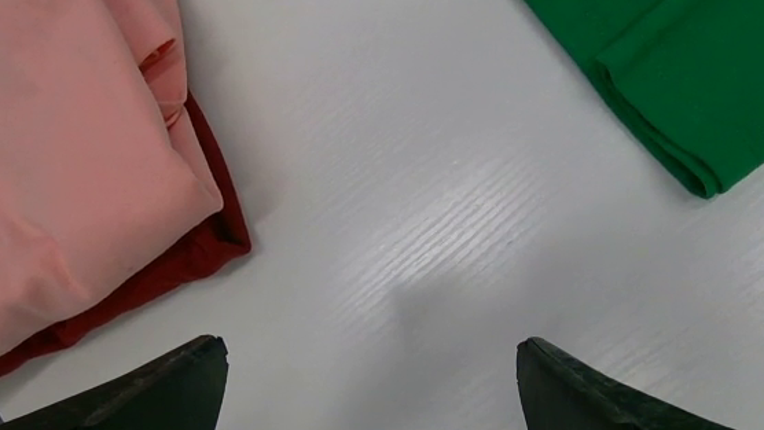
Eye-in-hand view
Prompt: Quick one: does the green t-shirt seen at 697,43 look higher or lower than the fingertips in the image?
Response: In the image, the green t-shirt seen at 697,43 appears higher than the fingertips.

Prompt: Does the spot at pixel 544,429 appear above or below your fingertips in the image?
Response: In the image, the spot at pixel 544,429 is below the fingertips.

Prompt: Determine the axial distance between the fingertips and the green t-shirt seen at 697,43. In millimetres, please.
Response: Around 115 millimetres to go.

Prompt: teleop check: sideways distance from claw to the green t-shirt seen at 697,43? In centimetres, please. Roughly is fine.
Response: Around 12 centimetres to the right.

